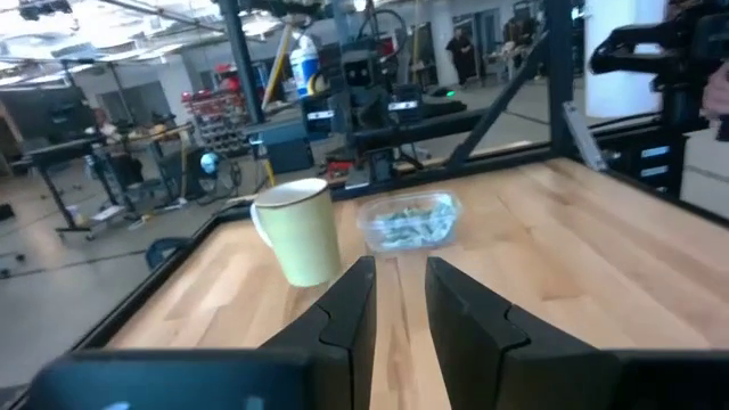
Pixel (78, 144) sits 324.8 centimetres from the camera.
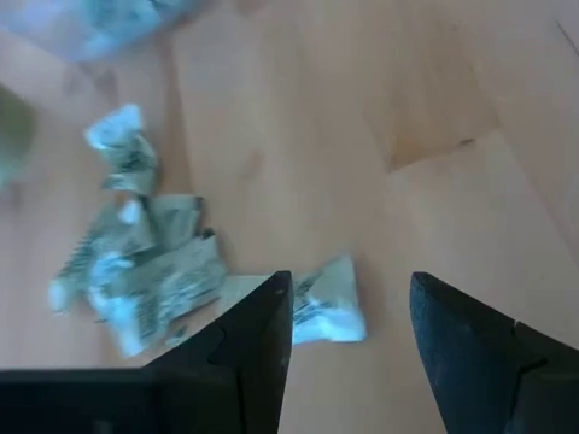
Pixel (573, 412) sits 4.5 centimetres from the camera.
